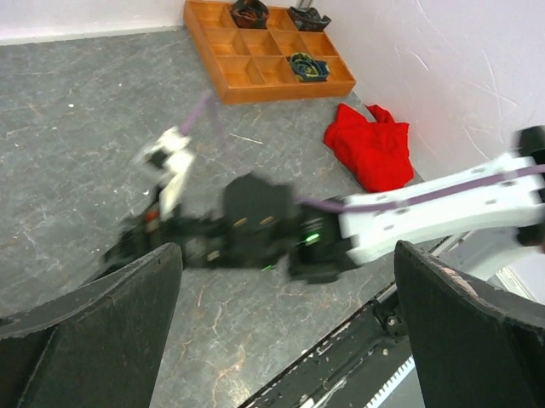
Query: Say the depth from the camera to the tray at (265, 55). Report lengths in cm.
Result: 82.0 cm
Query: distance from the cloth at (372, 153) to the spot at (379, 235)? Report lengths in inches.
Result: 18.1 in
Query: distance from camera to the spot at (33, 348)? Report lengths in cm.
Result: 6.6 cm
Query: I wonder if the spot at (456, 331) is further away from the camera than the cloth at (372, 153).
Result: No
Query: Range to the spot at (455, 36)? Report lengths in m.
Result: 0.749 m
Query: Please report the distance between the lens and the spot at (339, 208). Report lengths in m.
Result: 0.373 m
